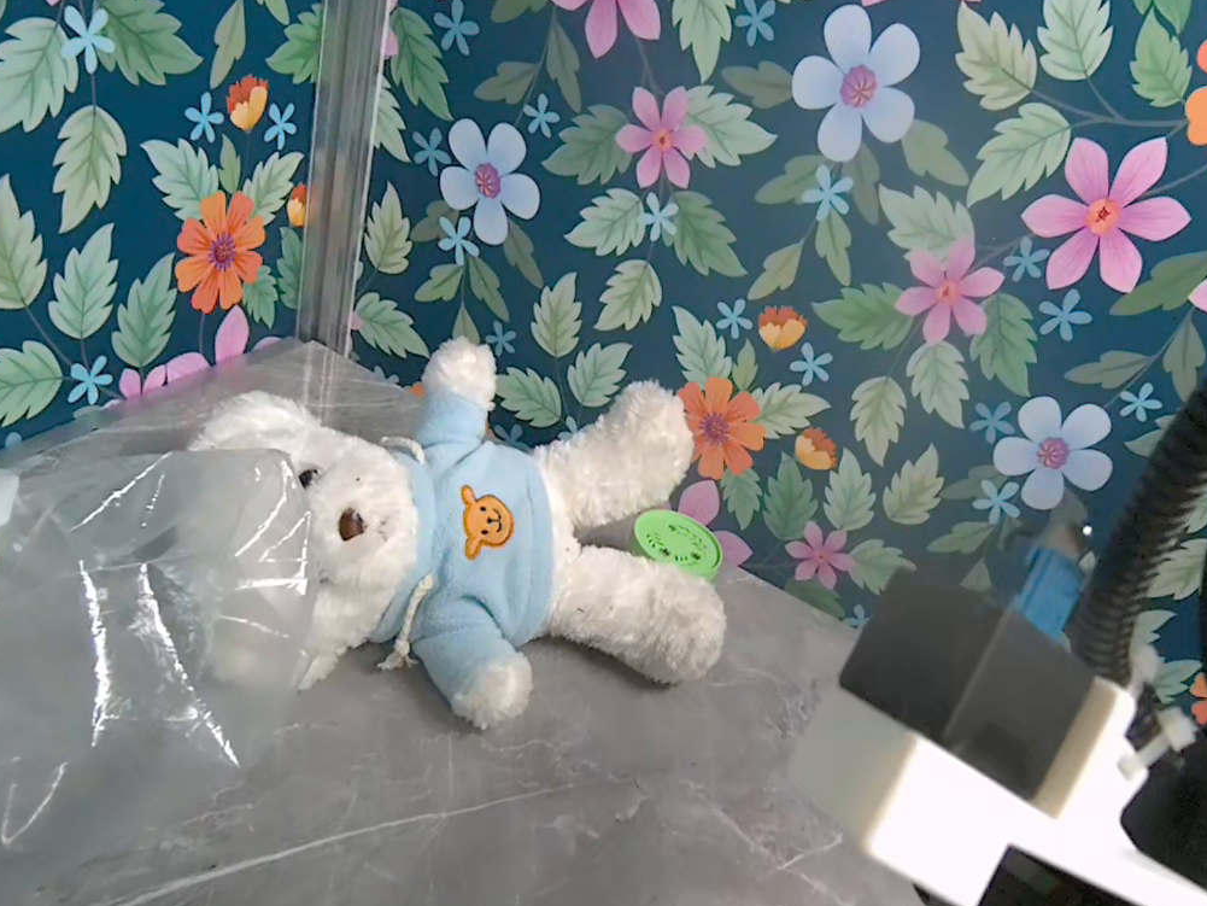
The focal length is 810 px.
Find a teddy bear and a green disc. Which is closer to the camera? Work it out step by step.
Teddy bear: pixel (455, 563), depth ≈ 45.2 cm
Green disc: pixel (672, 539), depth ≈ 57.9 cm
Compare the depths: 45.2 < 57.9
Answer: teddy bear
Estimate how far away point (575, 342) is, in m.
0.704
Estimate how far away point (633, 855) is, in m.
0.440
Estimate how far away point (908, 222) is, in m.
0.597
